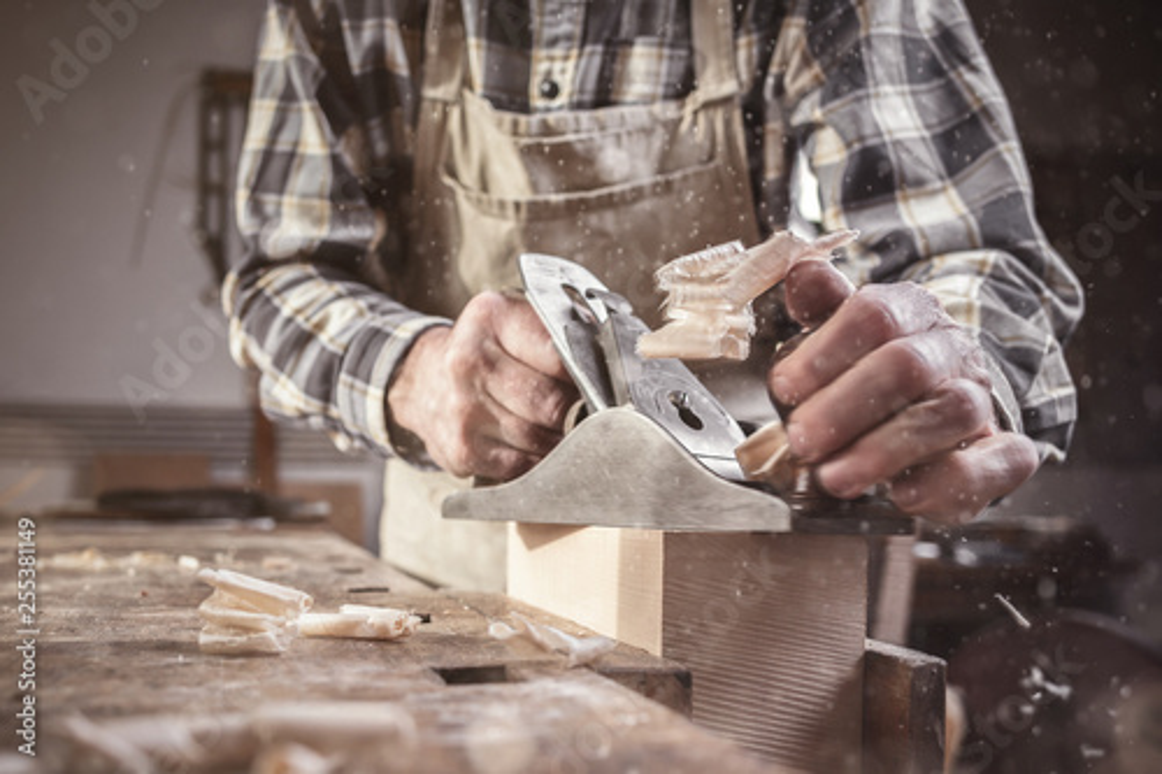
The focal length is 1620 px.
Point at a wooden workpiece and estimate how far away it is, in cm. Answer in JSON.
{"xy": [723, 624], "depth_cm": 71.8}
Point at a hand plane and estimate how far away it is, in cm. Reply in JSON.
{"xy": [640, 435], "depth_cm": 76.8}
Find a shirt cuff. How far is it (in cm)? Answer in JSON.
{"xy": [377, 384], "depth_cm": 103.6}
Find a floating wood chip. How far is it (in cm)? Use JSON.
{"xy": [726, 294], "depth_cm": 76.5}
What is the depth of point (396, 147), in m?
1.240
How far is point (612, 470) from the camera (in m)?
0.777
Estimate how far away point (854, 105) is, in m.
1.129
